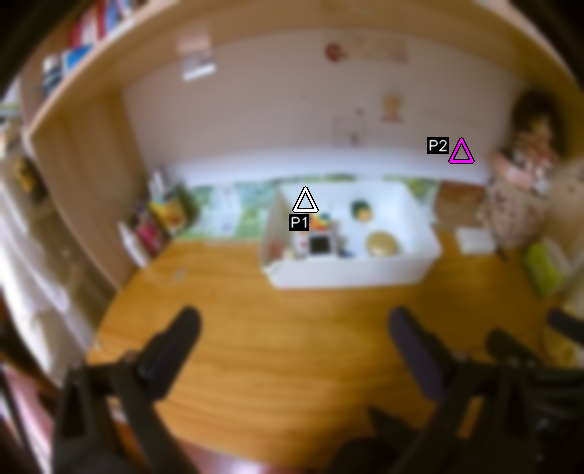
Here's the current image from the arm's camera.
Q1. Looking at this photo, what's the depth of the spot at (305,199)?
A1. 0.540 meters

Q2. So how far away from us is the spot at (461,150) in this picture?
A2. 0.393 meters

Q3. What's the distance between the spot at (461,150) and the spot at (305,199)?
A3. 0.423 meters

